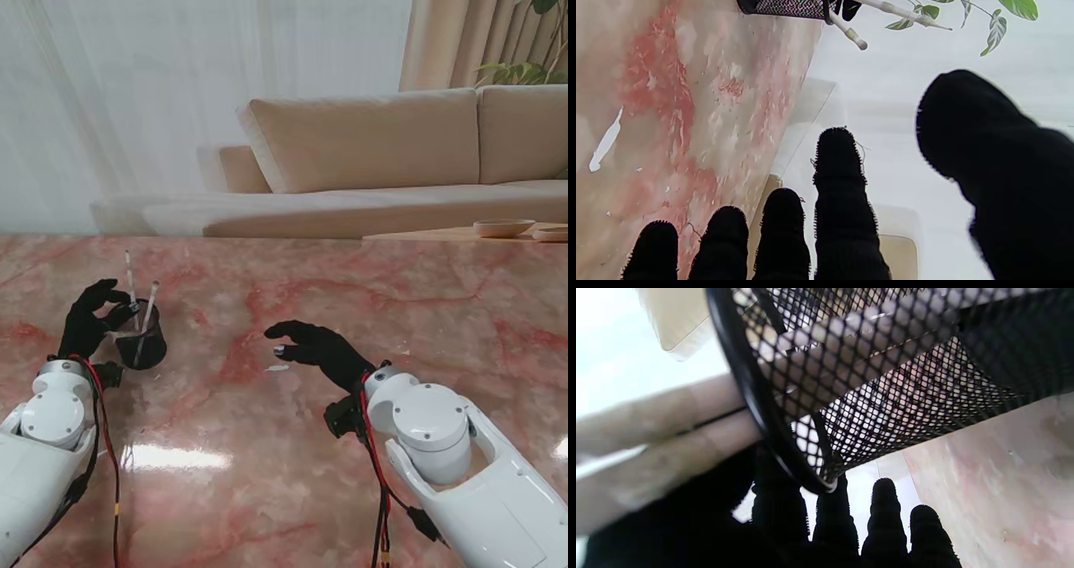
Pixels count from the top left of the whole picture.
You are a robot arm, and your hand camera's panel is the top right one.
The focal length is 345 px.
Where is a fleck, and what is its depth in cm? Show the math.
Pixel: (606, 146)
Edges: (590, 171), (622, 113)
Span in the image = √((622 − 590)² + (171 − 113)²) = 66 px
Real span ≈ 4.3 cm
Depth = focal length × real span / span in the image = 345 × 4.3 / 66 = 22.5 cm
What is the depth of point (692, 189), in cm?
35.5
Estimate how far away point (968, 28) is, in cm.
79.5
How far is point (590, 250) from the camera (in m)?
0.234
